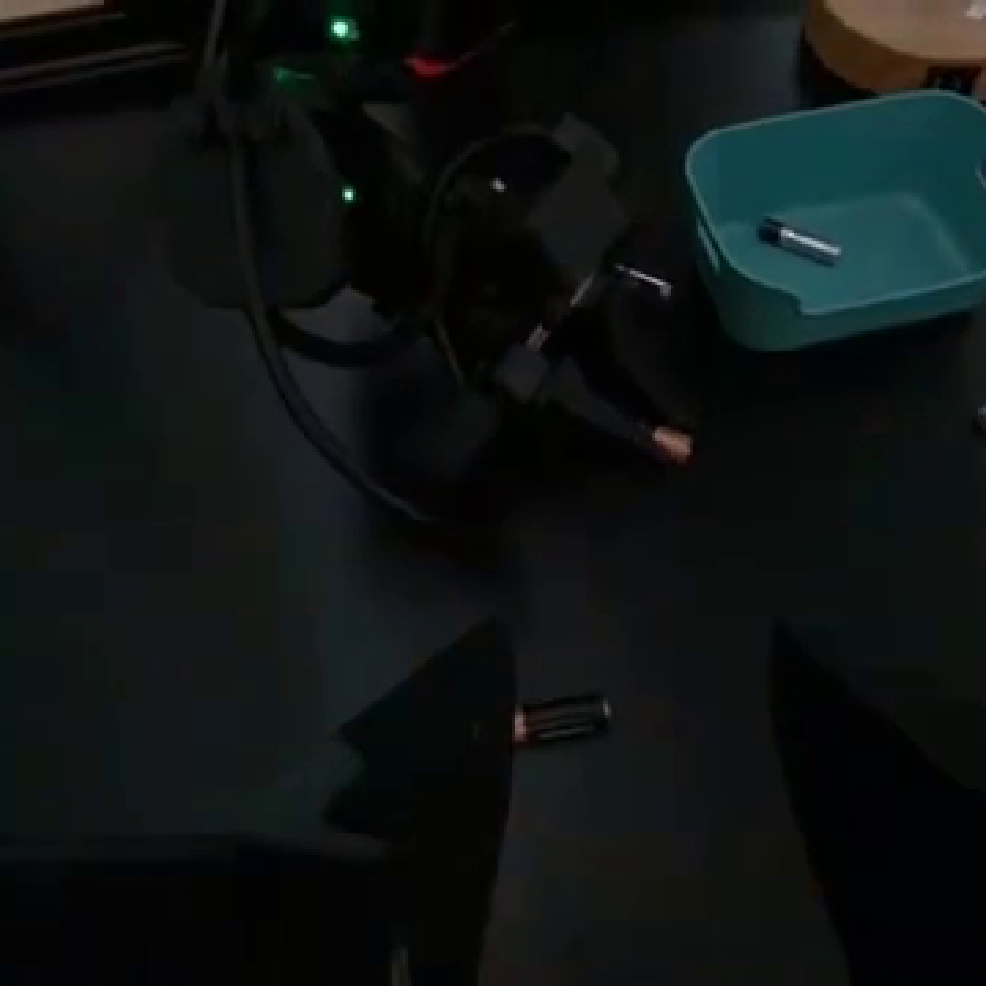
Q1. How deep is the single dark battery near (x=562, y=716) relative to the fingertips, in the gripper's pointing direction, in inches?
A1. 8.1 in

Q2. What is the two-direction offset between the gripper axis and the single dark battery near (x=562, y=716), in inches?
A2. left by 0.3 in, then down by 5.9 in

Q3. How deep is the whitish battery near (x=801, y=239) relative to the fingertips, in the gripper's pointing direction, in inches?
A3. 15.1 in

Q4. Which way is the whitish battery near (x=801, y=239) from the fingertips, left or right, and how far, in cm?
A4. right by 11.7 cm

